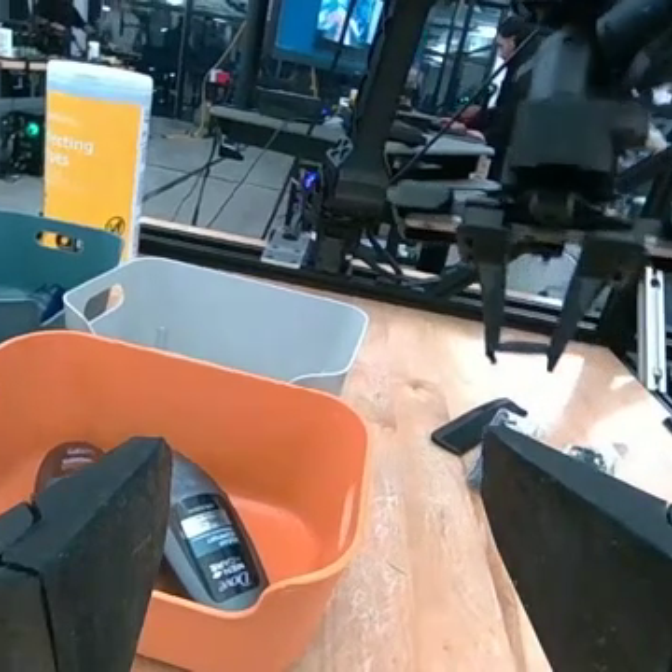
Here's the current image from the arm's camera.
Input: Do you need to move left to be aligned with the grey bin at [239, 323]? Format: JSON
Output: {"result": true}
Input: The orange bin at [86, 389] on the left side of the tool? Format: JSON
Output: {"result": true}
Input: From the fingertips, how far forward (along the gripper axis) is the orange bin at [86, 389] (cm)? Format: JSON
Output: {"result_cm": 22.8}
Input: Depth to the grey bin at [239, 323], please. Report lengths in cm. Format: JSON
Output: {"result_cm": 50.6}
